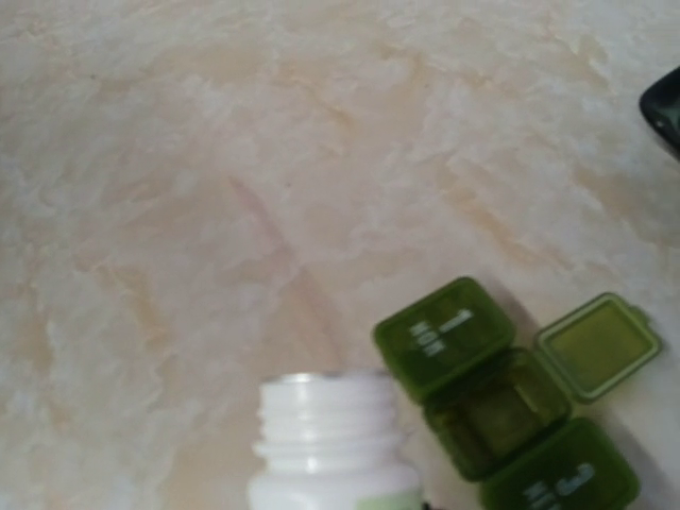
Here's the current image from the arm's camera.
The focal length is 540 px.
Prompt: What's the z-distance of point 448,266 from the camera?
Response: The depth is 21.0cm.

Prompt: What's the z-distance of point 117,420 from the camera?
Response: The depth is 19.3cm.

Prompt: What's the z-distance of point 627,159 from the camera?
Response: The depth is 22.6cm.

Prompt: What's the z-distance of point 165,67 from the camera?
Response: The depth is 32.3cm.

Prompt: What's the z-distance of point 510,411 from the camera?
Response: The depth is 17.2cm.

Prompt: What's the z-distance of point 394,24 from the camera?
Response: The depth is 31.0cm.

